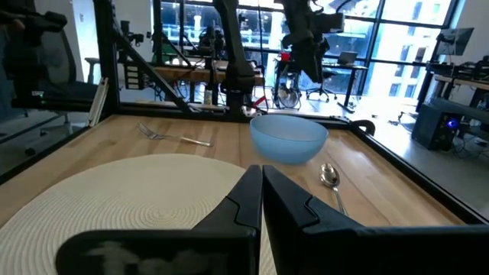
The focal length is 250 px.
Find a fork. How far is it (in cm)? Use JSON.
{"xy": [150, 134], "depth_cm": 61.3}
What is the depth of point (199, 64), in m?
1.923
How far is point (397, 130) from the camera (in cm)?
368.4
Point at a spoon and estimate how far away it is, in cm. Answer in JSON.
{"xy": [328, 173], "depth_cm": 46.9}
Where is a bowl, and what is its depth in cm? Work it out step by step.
Position in the image: (280, 143)
Endpoints: (250, 134), (323, 144)
Span in the image = √((323 − 250)² + (144 − 134)²) = 74 px
Real span ≈ 14.8 cm
Depth = focal length × real span / span in the image = 250 × 14.8 / 74 = 50.0 cm
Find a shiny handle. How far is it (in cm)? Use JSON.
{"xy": [335, 189], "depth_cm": 44.4}
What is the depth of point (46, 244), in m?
0.281
